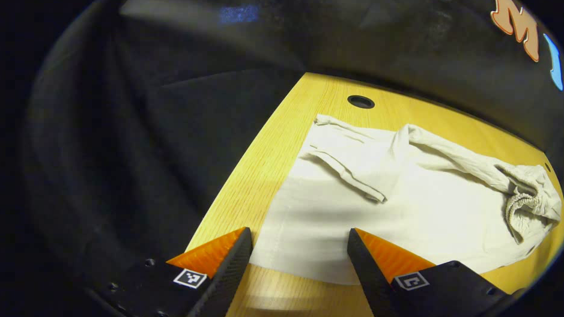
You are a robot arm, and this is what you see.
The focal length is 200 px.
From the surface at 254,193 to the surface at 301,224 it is 5.9cm.
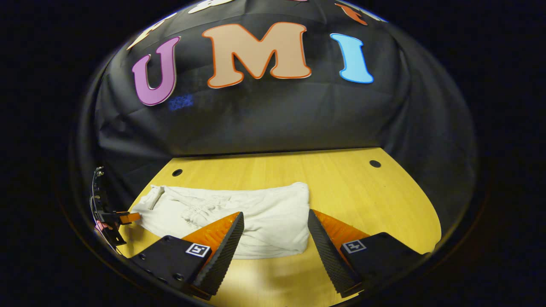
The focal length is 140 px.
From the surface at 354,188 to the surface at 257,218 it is 34.4cm.
